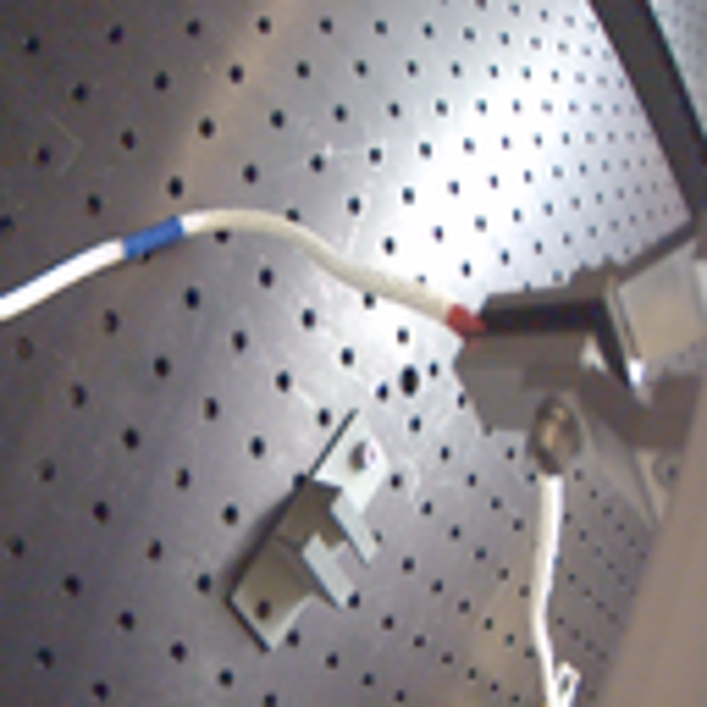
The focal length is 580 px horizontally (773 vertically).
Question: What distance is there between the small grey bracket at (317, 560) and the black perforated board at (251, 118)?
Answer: 14.2cm

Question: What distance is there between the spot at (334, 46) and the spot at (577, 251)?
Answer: 20.8cm

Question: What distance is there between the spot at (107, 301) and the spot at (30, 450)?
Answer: 5.1cm

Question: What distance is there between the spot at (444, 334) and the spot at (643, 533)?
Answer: 26.4cm

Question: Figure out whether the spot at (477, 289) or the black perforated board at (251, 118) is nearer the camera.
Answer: The black perforated board at (251, 118)

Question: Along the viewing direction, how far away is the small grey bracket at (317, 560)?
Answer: 22.6cm

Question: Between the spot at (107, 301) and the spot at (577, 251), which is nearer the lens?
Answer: The spot at (107, 301)

